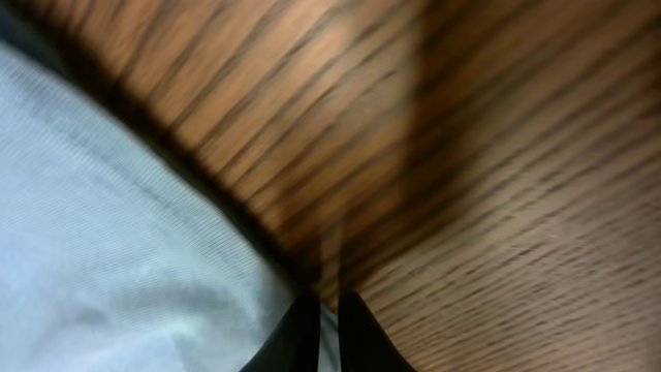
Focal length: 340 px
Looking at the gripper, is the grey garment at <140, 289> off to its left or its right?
Left.

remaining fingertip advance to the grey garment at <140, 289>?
0.7 in.

